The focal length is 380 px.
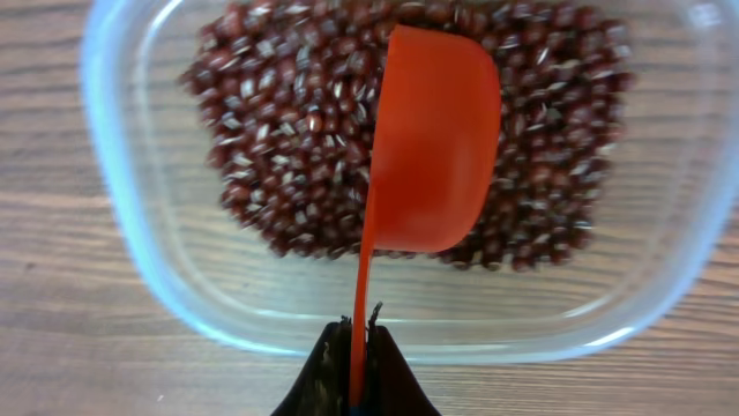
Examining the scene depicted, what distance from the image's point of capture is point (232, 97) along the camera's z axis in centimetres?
12.0

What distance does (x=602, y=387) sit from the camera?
0.221m

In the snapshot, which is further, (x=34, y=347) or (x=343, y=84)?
(x=34, y=347)

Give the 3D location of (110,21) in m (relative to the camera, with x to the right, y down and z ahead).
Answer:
(-0.101, -0.073, 0.146)

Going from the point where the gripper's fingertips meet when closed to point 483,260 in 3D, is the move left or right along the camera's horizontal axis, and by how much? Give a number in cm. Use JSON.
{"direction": "right", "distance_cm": 4.4}

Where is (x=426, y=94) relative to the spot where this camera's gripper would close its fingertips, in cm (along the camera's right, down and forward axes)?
(1.6, -6.4, 0.2)

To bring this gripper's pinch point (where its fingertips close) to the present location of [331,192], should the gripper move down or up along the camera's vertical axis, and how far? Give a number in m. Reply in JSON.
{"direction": "up", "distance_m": 0.040}

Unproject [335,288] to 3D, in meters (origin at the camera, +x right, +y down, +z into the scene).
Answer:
(-0.016, 0.043, 0.198)

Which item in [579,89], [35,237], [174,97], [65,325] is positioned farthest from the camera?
[65,325]

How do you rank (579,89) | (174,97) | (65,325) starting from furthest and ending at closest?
(65,325)
(174,97)
(579,89)

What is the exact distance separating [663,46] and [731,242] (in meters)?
0.105

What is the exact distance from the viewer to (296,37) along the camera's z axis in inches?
4.51

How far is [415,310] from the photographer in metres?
0.203

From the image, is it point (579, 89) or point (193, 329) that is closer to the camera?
point (579, 89)

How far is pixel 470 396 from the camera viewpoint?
0.750ft

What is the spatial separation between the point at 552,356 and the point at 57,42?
284 mm

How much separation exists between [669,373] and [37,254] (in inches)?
13.98

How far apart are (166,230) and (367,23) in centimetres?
14.0

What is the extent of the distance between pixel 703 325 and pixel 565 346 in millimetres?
71

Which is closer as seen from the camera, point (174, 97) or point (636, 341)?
point (174, 97)

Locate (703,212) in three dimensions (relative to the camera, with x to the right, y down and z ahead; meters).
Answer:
(0.157, 0.003, 0.173)

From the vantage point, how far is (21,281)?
201 mm

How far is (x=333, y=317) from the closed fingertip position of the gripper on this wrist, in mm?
115

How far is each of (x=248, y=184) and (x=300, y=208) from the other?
2.0cm

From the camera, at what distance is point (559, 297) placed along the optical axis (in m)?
0.196

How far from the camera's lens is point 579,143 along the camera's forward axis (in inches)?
4.83

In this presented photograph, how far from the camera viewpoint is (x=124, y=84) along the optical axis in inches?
6.15
